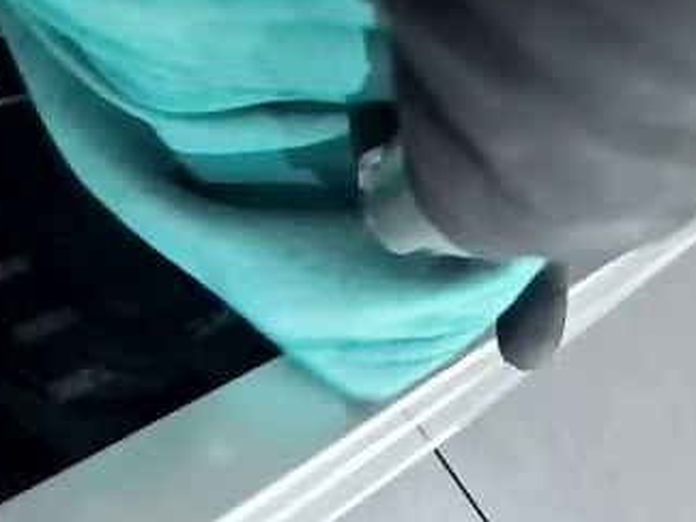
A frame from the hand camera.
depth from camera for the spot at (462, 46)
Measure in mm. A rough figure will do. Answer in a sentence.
It's roughly 61 mm from the lens.
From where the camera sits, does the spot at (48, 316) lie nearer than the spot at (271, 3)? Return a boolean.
False
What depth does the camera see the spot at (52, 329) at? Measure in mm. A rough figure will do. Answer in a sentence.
Its depth is about 132 mm.
